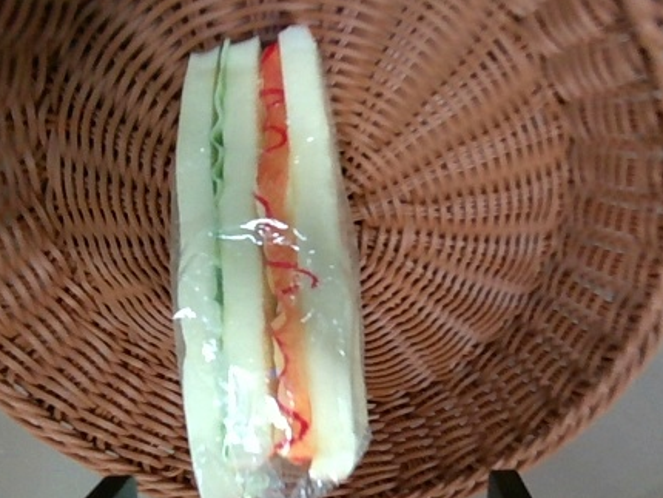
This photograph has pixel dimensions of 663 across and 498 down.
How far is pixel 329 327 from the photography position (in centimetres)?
17.9

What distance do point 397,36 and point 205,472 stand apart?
0.528 ft

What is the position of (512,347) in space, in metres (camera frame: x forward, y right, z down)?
(0.275, 0.086, 0.047)

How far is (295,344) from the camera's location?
17.8 centimetres

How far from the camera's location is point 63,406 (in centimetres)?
26.5

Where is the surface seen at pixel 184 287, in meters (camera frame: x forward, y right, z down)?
(0.189, -0.045, 0.012)

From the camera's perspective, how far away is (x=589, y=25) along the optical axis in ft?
0.636

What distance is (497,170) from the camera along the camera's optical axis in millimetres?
237

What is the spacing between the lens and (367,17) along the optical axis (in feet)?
0.715

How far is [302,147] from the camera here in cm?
19.4

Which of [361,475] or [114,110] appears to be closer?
[114,110]

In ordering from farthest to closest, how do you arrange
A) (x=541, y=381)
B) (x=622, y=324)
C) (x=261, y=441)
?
(x=541, y=381) → (x=622, y=324) → (x=261, y=441)

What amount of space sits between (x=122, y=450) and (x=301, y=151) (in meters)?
0.169

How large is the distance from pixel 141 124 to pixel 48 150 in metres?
0.040

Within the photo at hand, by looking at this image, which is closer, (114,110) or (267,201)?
(267,201)

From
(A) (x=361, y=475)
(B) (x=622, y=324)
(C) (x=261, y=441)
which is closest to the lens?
(C) (x=261, y=441)

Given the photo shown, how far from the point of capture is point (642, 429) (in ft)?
1.072

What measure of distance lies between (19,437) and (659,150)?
1.136 ft

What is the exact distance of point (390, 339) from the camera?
0.282 meters

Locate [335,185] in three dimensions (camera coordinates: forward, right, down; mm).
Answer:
(194, 2, -20)

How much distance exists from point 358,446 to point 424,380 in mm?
127

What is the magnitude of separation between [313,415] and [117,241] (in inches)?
5.43
